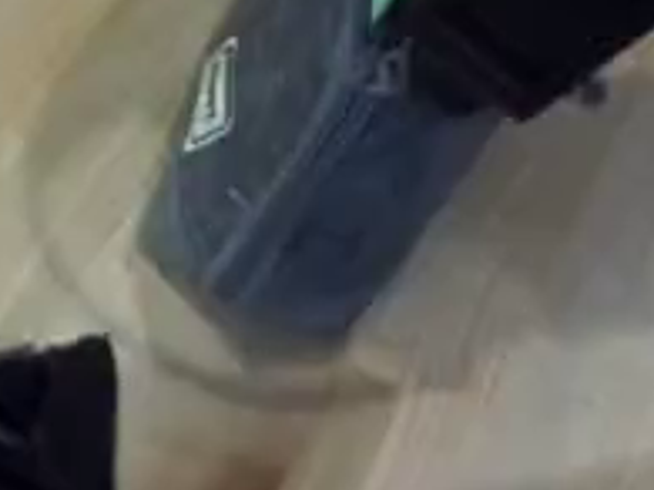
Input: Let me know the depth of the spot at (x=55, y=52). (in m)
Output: 0.450
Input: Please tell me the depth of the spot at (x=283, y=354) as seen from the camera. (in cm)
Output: 40.6
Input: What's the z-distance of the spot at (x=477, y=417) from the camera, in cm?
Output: 40.8
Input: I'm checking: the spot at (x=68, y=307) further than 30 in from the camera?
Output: No.
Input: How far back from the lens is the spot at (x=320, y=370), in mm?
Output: 405
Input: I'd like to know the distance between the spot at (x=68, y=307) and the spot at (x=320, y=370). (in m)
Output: 0.086
